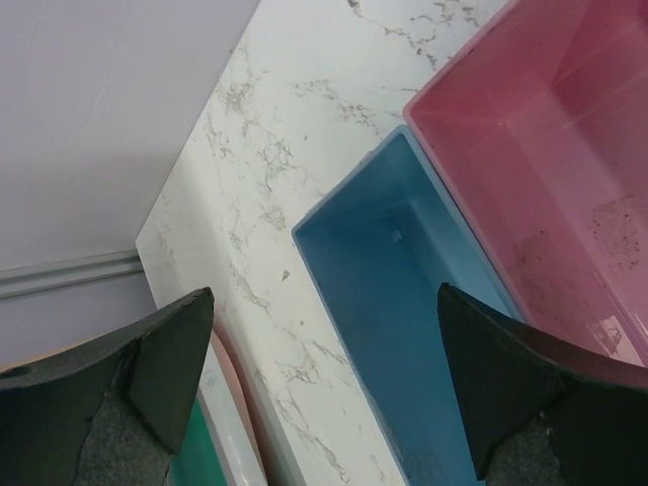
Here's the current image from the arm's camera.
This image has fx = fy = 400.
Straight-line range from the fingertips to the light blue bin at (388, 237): 7 cm.
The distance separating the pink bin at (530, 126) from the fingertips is 11 cm.
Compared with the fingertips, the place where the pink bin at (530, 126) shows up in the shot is higher.
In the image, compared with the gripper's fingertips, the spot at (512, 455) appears lower.
